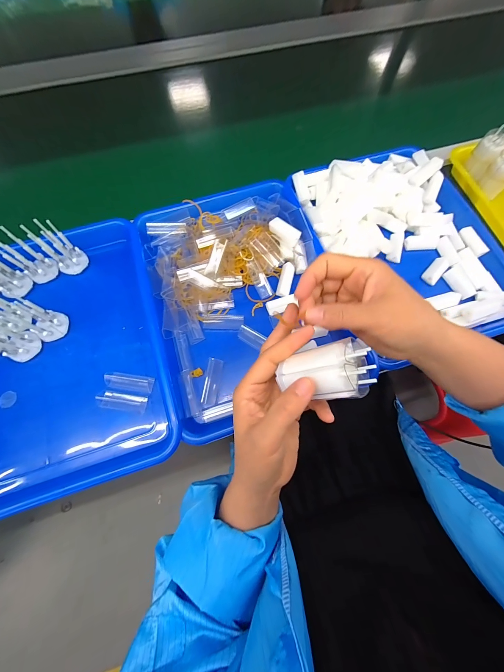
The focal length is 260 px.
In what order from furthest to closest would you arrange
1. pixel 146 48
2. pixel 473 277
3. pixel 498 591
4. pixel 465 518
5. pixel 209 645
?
pixel 146 48, pixel 473 277, pixel 209 645, pixel 465 518, pixel 498 591

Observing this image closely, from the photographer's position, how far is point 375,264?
0.208 meters

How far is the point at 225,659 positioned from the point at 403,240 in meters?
0.503

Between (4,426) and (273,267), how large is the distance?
1.283ft

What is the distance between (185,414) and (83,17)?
175.6cm

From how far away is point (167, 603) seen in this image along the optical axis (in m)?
0.234

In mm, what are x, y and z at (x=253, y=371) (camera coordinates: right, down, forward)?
(2, 30, 215)

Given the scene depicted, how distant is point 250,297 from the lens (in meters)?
0.355

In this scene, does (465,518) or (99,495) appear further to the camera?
(99,495)

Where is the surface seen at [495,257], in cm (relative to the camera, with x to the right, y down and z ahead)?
(34.5, -11.1, 36.4)

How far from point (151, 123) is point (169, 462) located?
61.13 inches

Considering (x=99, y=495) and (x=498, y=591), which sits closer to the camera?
(x=498, y=591)

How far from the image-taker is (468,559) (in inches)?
7.03

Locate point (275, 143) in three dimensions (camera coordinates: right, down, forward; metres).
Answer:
(0.133, -1.071, 1.424)

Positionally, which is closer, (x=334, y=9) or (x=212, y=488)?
(x=212, y=488)

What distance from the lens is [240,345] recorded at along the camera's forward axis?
35.1 cm

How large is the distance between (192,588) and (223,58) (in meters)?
1.823

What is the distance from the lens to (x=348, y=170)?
15.58 inches

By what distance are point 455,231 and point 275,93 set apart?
138.3 cm

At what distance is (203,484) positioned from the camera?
0.892 ft

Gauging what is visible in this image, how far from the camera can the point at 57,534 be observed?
3.167 ft

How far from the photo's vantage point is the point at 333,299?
24.9cm

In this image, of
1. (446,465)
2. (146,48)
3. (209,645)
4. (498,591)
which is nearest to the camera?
(498,591)
